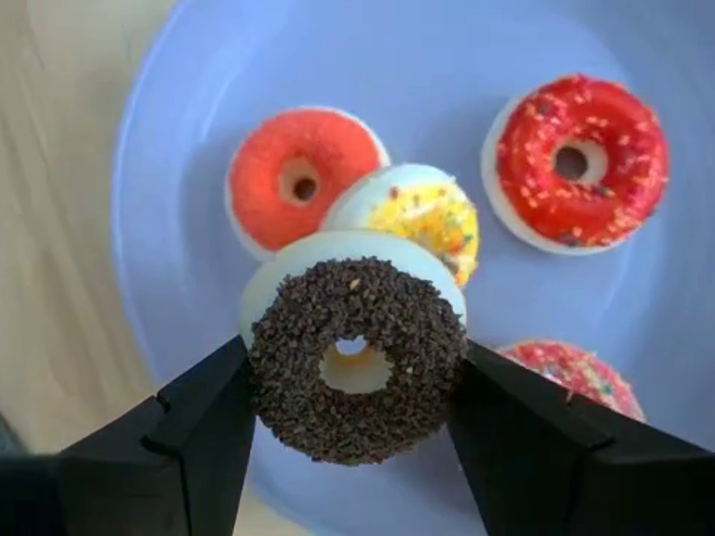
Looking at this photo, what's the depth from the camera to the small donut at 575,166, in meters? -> 0.136
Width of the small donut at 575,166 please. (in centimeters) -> 4.8
